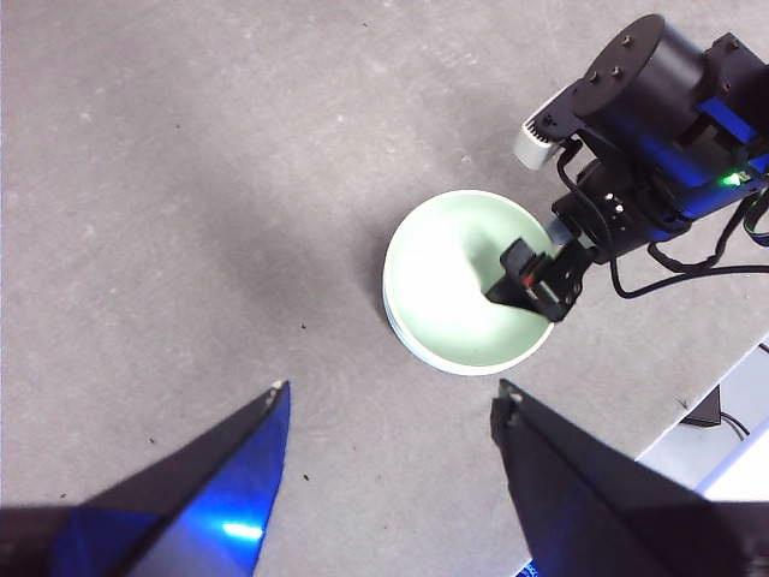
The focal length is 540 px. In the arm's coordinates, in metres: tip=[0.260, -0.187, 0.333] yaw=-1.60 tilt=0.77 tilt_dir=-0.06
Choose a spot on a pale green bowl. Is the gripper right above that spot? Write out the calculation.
Pale green bowl: at (441, 263)
Spot straight below the gripper: (382, 490)
Error right in the picture ≈ 0.049 m
Error up in the picture ≈ 0.180 m
Picture right, in the arm's axes = (cos(yaw), sin(yaw)) = (cos(-1.60), sin(-1.60)) = (-0.029, -1.000)
Picture up, in the arm's axes = (-sin(yaw), cos(yaw)) = (1.000, -0.029)
Move = error right × picture right + error up × picture up = 0.049 × (-0.029, -1.000) + 0.180 × (1.000, -0.029) = (0.179, -0.054) m
New position = tip + move = (0.260, -0.187) + (0.179, -0.054) = (0.439, -0.241) m
Distance to move = √(0.179² + (-0.054)²) = 0.187 m
Lined up (within 0.02 m)? 0.187 ≥ 0.02, so no
